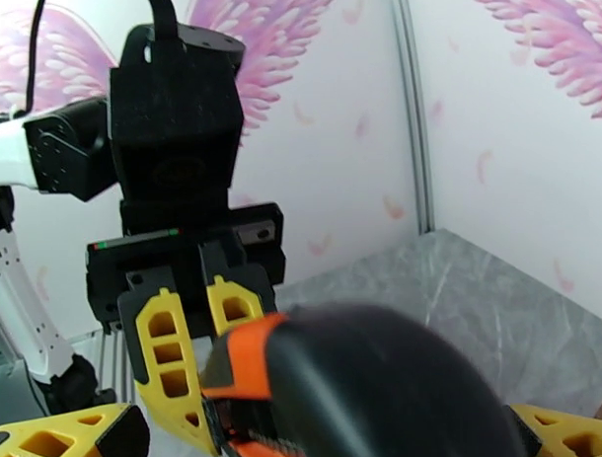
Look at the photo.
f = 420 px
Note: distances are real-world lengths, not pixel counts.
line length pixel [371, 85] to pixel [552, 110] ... 15.8 inches.
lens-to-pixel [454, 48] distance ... 27.7 inches.
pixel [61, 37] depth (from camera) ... 23.8 inches.
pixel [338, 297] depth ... 29.9 inches.
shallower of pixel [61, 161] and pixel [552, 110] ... Pixel [61, 161].
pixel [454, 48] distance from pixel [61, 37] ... 29.3 inches.
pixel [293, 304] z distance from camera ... 30.1 inches.
